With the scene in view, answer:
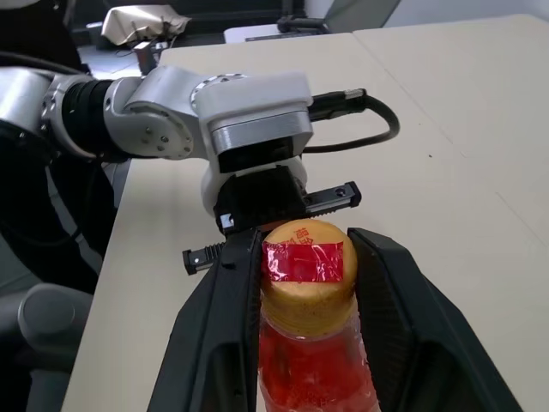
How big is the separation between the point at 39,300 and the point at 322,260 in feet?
1.359

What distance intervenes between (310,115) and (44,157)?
231mm

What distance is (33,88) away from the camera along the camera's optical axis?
0.266m

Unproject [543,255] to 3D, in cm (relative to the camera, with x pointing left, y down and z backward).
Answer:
(-24.8, 4.6, -30.1)

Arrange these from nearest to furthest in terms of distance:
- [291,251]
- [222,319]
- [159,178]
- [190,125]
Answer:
[222,319] < [291,251] < [190,125] < [159,178]

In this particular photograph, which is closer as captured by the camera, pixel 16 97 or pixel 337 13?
pixel 16 97

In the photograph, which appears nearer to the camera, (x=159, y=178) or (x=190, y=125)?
(x=190, y=125)

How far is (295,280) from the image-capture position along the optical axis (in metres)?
0.086

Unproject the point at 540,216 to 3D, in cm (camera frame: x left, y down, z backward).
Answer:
(-27.1, 1.2, -33.3)

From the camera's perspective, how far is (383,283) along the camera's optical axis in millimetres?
72

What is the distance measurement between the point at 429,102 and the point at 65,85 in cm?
46.2

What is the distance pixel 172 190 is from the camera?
1.245 feet

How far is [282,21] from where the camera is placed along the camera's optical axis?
1.151 m

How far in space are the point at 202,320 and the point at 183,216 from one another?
0.297 meters

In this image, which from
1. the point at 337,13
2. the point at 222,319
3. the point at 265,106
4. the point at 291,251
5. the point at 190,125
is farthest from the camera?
the point at 337,13

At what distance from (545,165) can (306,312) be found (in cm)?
43.9

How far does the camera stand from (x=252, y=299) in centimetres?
6.9

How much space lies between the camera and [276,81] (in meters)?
0.135

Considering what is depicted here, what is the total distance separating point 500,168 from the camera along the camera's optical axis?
15.17 inches

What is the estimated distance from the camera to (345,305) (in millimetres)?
89

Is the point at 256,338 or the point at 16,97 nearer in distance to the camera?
the point at 256,338

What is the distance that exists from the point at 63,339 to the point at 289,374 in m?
0.382

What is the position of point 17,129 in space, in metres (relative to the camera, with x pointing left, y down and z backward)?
(0.188, -0.056, -0.253)
